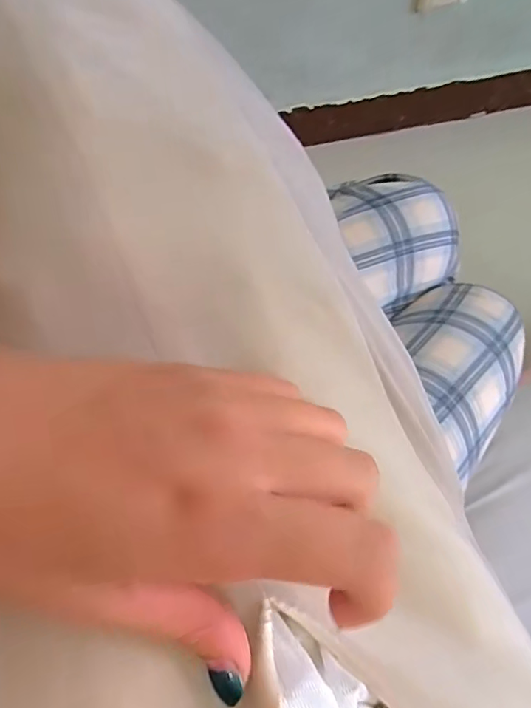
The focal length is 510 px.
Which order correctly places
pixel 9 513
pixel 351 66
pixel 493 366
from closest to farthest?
1. pixel 9 513
2. pixel 493 366
3. pixel 351 66

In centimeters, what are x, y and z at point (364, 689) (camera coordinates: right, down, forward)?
(3.2, 10.7, 15.9)

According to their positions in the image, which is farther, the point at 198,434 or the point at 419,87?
the point at 419,87

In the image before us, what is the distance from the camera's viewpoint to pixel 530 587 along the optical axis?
0.369m

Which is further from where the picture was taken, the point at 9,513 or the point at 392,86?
the point at 392,86

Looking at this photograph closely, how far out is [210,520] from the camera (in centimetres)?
11.9

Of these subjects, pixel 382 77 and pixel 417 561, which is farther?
pixel 382 77

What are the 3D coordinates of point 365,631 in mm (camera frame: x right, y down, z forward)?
(34, 92, 166)

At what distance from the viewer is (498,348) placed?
0.376 m

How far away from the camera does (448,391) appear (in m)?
0.353

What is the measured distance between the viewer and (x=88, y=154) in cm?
22.7

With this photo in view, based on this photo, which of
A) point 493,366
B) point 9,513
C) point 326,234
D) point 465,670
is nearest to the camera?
point 9,513

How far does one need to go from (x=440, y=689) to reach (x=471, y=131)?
1.058 m

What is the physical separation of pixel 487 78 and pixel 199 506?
101.7 centimetres

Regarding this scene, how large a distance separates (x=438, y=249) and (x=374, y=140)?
0.691m

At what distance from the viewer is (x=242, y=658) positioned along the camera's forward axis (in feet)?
0.497

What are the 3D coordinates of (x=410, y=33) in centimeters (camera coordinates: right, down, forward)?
(23.1, -50.7, 81.1)

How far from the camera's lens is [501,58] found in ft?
2.818

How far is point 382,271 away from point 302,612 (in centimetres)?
28.6

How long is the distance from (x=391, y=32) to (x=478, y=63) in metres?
0.178

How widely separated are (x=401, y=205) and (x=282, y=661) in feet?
1.144

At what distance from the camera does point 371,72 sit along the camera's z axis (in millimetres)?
871

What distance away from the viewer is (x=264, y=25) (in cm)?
76.3
